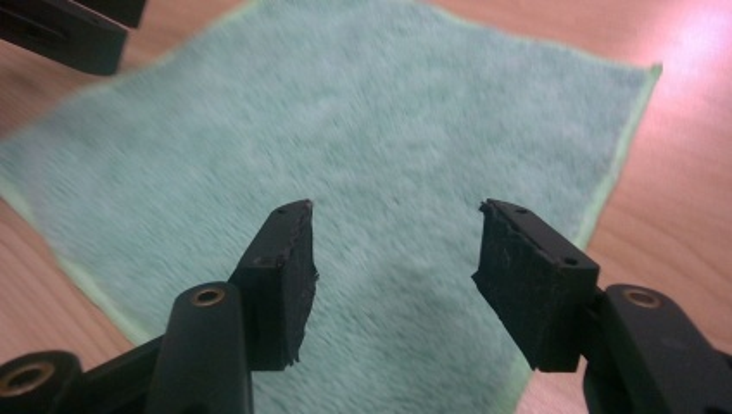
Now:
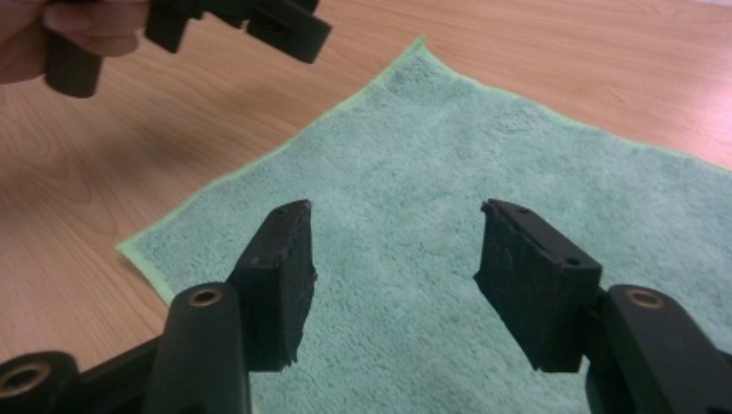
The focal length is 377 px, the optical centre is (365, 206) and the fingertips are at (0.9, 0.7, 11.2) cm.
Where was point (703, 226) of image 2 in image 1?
[571, 108]
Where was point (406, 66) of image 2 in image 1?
out of view
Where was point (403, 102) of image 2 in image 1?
[297, 10]
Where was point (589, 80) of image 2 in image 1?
out of view
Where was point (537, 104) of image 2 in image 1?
[432, 5]
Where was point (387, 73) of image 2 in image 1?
out of view
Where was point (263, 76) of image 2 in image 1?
out of view
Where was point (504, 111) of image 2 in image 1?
[398, 13]
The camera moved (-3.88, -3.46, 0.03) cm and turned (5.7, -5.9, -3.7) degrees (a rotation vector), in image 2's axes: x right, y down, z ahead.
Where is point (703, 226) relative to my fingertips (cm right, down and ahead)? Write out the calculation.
Match in image 1: (571, 108)
Lens distortion: small
With the camera's turn undone = (571, 108) rotated by (-5.7, 5.9, 3.7) degrees = (625, 157)
Disparity in x = 625 − 703 = -78 px
Pixels from centre = 625 − 365 = 260 px
Depth = (focal length × move right − pixels from centre × move ahead) ÷ disparity = (377 × (-3.88) − 260 × 0.03) ÷ (-78) = (-1462.76 − 7.8) ÷ (-78) = -1470.56 ÷ (-78) = 18.9 cm
Right of the camera ≈ 17.2 cm
Down from the camera ≈ 1.0 cm
From the fingertips = (right, down, depth) − fingertips = (17.2, 1.0, 18.9) − (0.9, 0.7, 11.2) = (16.3, 0.3, 7.7) cm
Between the fingers? no
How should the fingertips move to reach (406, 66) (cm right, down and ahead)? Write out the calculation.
Match in image 1: out of view, so can't triangulate
Depth ≈ 28.3 cm
Right of the camera = (x − centre x) × depth ÷ focal length = (406 − 365) × 28.3 ÷ 377 = 3.1 cm
Down from the camera = (y − centre y) × depth ÷ focal length = (66 − 206) × 28.3 ÷ 377 = -10.5 cm
From the fingertips = (right, down, depth) − fingertips = (3.1, -10.5, 28.3) − (0.9, 0.7, 11.2) = (2.2, -11.2, 17.1) cm
Between the fingers? no
